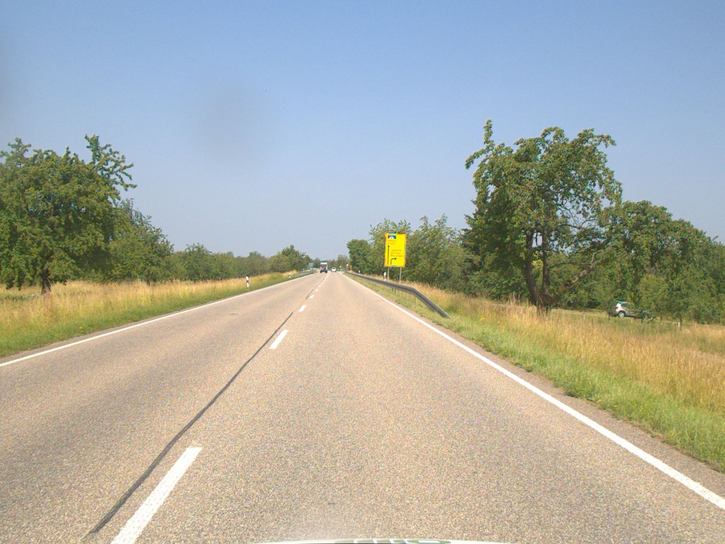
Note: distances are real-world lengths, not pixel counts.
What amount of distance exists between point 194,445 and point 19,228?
39.4 meters

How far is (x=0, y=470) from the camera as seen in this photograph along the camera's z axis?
532 centimetres

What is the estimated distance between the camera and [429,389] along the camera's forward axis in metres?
9.53

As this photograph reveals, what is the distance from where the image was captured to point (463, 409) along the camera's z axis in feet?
26.5

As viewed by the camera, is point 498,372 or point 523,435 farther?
point 498,372

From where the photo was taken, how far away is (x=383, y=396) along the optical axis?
883 centimetres

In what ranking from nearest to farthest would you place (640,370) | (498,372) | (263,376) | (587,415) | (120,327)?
(587,415)
(263,376)
(498,372)
(640,370)
(120,327)

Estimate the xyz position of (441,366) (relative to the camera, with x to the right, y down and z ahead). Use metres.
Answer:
(1.26, 1.44, 11.78)

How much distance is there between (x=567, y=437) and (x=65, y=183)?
52.4 metres

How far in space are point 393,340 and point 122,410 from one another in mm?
8548

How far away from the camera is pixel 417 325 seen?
66.3ft

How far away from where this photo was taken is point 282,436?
6.67 meters

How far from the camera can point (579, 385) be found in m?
9.23

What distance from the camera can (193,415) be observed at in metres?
7.45

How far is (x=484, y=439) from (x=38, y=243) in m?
49.3

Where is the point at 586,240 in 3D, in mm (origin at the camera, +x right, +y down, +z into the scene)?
(9390, -1250, 30819)

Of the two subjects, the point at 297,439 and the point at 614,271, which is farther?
the point at 614,271

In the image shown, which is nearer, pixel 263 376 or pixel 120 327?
pixel 263 376

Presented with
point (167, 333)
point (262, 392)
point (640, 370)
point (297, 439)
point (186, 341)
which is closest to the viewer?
point (297, 439)

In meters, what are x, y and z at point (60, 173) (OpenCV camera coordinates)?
(-21.54, -6.69, 51.97)

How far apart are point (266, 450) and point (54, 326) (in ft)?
43.5

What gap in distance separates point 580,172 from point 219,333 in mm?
13947

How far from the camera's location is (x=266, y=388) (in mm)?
9232
